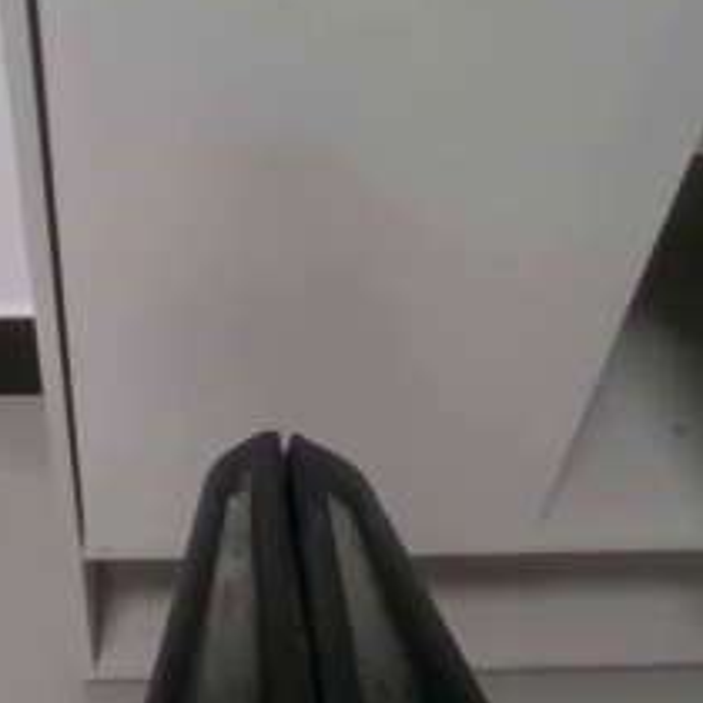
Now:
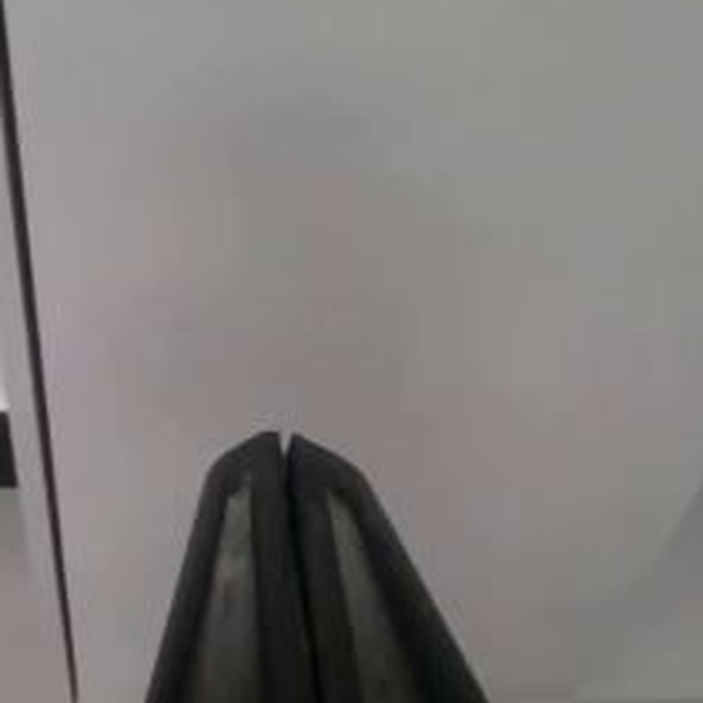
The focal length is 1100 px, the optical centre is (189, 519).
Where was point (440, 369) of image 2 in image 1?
[396, 198]
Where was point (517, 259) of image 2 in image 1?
[456, 92]
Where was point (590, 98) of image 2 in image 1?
out of view
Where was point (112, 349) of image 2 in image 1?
[119, 177]
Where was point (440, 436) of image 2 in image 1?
[398, 264]
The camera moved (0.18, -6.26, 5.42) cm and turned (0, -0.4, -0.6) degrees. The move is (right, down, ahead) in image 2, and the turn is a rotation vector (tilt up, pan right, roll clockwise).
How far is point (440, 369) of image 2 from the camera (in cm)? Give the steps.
Same point in image 1: (396, 198)
Lens distortion: small
With the camera's turn undone = (396, 198) rotated by (0, 0.4, 0.6) degrees = (407, 200)
Disparity in y = 200 − 369 = -169 px
Pixels from centre = 200 − 519 = -319 px
Depth = (focal length × move down − pixels from centre × move ahead) ÷ disparity = (1100 × (-6.26) − (-319) × 5.42) ÷ (-169) = (-6886 − (-1728.98)) ÷ (-169) = -5157.02 ÷ (-169) = 30.5 cm
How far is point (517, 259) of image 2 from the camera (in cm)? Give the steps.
Same point in image 1: (456, 92)
Lens distortion: small
With the camera's turn undone = (456, 92) rotated by (0, 0.4, 0.6) degrees = (469, 94)
Disparity in y = 94 − 259 = -165 px
Pixels from centre = 94 − 519 = -425 px
Depth = (focal length × move down − pixels from centre × move ahead) ÷ disparity = (1100 × (-6.26) − (-425) × 5.42) ÷ (-165) = (-6886 − (-2303.5)) ÷ (-165) = -4582.5 ÷ (-165) = 27.8 cm
